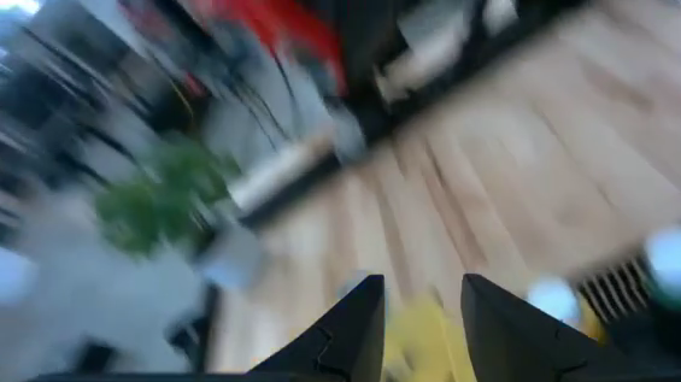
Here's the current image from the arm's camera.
Horizontal and vertical move so the jaws point at the small black basket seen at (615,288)?

146 mm right, 81 mm down

How far ahead of your fingertips is the small black basket, counting only the way the gripper faces?

Roughly 141 mm

